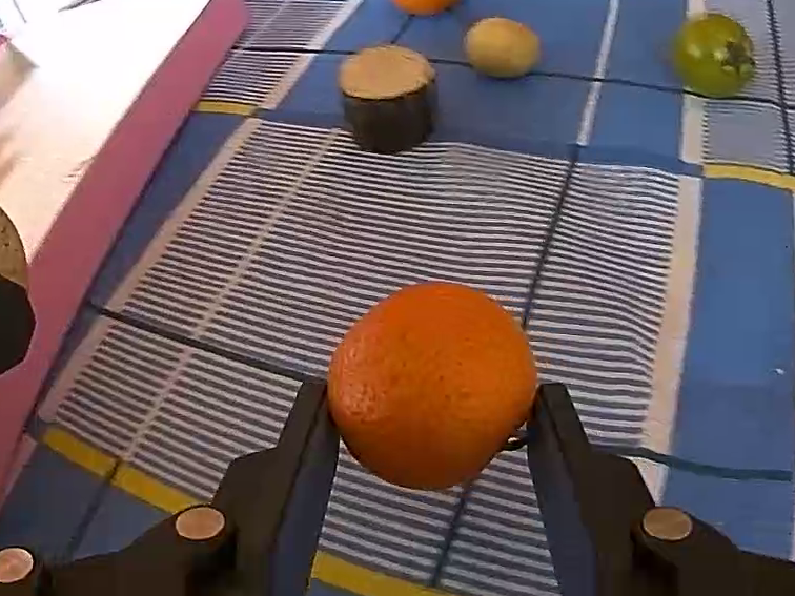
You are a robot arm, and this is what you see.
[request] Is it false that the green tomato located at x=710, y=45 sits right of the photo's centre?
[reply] no
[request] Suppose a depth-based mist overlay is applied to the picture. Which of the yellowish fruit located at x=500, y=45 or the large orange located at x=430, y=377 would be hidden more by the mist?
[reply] the yellowish fruit
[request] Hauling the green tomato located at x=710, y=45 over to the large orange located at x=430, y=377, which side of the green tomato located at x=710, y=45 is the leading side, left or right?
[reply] left
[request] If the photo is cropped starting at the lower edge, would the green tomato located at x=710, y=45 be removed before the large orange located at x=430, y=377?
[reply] no
